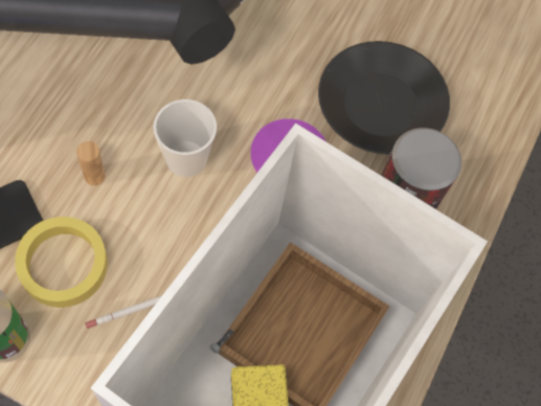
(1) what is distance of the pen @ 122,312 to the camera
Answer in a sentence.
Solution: The pen @ 122,312 has a depth from the camera of 35.1 inches.
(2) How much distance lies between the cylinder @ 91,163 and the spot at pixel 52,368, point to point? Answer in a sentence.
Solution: The estimated distance from the spot at pixel 52,368 to the cylinder @ 91,163 is 9.0 inches.
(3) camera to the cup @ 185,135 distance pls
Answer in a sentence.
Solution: The camera depth at the cup @ 185,135 is 38.5 inches.
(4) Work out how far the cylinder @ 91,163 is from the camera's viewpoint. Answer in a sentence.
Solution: The distance between the lens and the cylinder @ 91,163 is 35.7 inches.
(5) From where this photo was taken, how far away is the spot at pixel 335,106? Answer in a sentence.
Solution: Judging by eye, the spot at pixel 335,106 is 40.0 inches from the camera.
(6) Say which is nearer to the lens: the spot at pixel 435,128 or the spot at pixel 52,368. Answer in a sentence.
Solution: From the camera's viewpoint, the closer of the spot at pixel 435,128 and the spot at pixel 52,368 is the spot at pixel 52,368.
